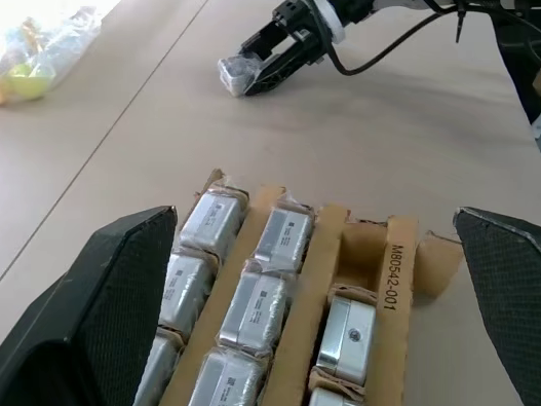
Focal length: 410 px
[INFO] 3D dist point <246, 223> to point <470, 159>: 0.200 meters.
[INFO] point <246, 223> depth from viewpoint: 0.254 meters.
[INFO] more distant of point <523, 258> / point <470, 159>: Point <470, 159>.
